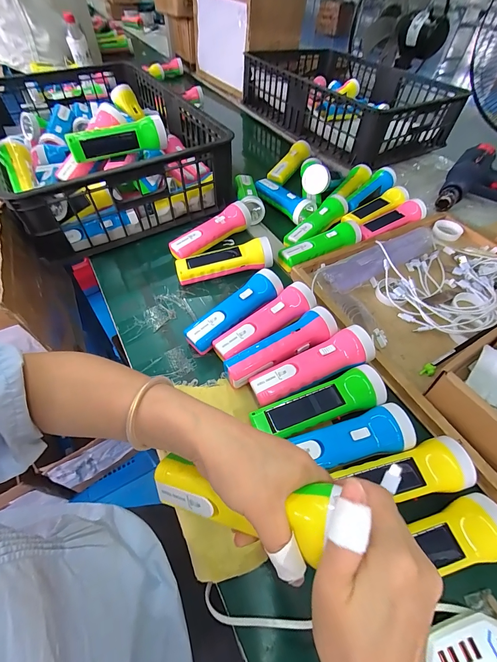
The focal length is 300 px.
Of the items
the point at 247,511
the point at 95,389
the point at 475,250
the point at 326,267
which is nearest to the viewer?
the point at 247,511

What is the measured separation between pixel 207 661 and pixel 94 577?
0.17 metres

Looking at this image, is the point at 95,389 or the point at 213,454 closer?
the point at 213,454

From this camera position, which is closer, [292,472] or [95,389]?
[292,472]

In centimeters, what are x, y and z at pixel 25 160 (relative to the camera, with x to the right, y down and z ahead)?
(-41.9, -32.0, 56.1)

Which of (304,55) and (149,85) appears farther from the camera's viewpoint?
(304,55)

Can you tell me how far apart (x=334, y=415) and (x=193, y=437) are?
0.20m

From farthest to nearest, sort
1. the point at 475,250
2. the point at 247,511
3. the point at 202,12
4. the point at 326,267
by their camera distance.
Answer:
the point at 202,12, the point at 475,250, the point at 326,267, the point at 247,511

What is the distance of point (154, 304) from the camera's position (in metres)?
0.49

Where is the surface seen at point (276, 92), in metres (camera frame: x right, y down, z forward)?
(0.082, -0.701, 0.878)

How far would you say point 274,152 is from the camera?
99.4cm

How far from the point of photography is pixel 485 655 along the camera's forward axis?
0.24m

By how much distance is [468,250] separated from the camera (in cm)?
56.9

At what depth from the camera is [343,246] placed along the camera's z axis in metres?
0.55

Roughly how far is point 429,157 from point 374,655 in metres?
1.05

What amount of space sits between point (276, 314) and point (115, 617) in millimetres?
388

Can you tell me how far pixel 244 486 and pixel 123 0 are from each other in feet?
8.67

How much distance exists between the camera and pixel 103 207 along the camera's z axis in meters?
0.55

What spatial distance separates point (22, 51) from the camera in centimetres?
103.3

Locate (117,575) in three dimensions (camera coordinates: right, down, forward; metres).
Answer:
(-0.146, 0.272, 0.332)

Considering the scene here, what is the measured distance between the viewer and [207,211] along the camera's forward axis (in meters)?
0.63

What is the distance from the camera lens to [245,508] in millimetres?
199

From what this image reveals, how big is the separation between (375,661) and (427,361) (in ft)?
1.17
